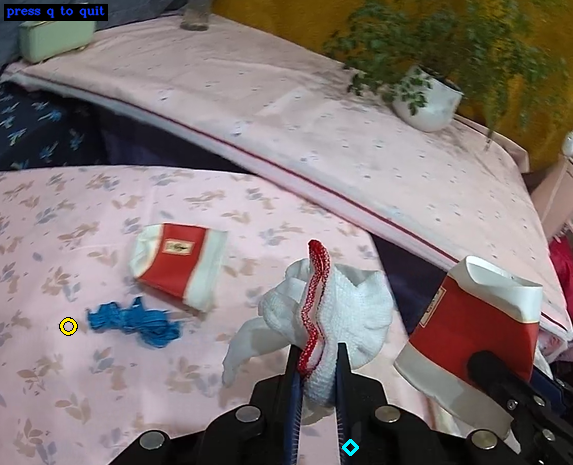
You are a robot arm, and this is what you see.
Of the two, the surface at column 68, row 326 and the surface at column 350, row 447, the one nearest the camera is the surface at column 350, row 447.
